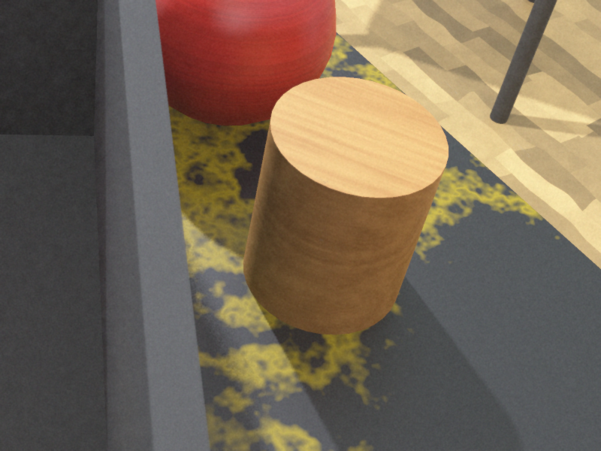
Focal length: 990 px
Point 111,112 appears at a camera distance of 23.1cm.
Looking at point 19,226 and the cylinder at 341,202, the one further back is point 19,226.
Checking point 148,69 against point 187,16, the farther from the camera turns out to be point 187,16.
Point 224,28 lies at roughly 31.6cm from the camera.
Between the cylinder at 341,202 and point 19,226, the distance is 10.9cm.
